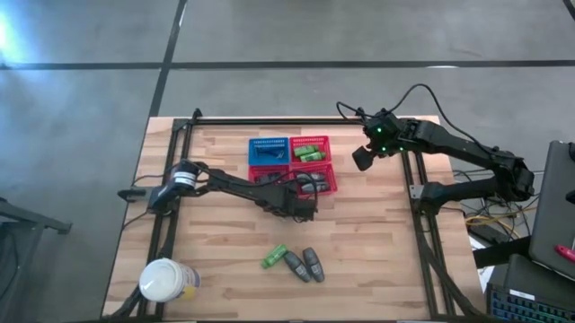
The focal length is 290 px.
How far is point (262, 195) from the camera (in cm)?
76.5
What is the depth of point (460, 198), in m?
0.836
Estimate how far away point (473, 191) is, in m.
0.778
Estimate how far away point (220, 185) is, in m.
0.705
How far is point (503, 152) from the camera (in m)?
0.661
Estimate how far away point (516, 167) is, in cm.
70.0
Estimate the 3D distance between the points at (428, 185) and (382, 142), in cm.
25.1
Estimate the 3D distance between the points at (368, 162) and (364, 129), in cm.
9.8
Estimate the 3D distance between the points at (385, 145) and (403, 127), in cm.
8.4
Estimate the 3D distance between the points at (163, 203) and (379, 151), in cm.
67.8
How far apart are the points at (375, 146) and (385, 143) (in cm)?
4.5
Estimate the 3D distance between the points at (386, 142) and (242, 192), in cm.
42.4
